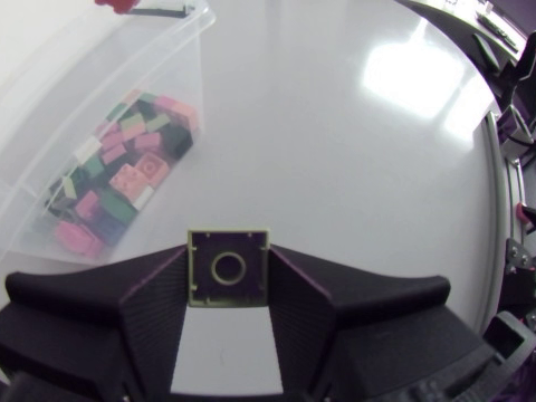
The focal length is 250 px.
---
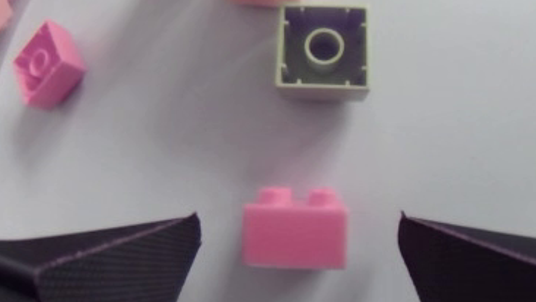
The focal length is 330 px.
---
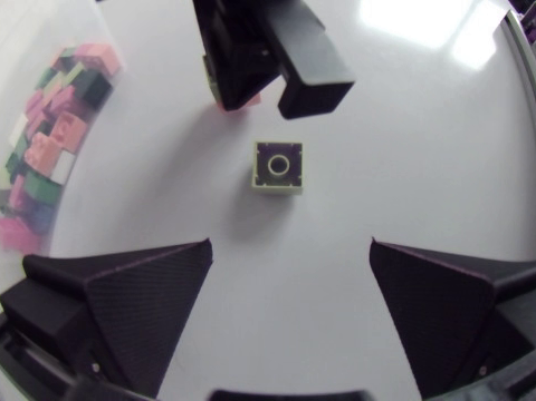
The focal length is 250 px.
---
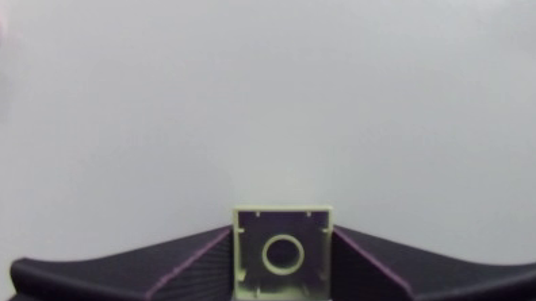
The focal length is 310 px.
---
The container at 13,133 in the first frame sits 6.7 in from the camera.
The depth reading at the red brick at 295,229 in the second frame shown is 3.8 in.
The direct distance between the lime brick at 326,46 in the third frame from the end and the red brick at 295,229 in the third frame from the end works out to 2.5 in.
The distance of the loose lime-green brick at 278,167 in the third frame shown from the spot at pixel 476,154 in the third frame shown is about 7.1 in.
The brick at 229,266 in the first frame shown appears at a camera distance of 3.7 in.
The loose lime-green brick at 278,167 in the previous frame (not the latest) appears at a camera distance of 6.3 in.
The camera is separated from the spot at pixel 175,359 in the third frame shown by 6.2 in.
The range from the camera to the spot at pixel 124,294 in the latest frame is 1.6 in.
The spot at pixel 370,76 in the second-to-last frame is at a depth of 7.5 in.
